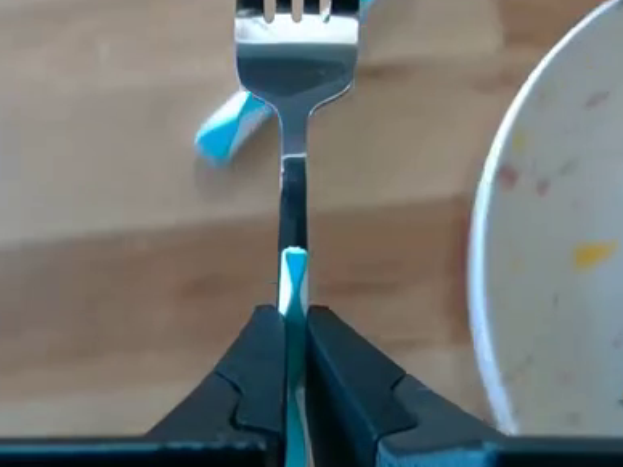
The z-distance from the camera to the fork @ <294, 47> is 11 cm.
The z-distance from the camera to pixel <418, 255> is 16 cm.
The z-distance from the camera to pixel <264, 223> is 15 cm.
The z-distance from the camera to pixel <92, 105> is 15 cm.
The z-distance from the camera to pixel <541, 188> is 16 cm.
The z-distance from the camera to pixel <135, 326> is 14 cm.
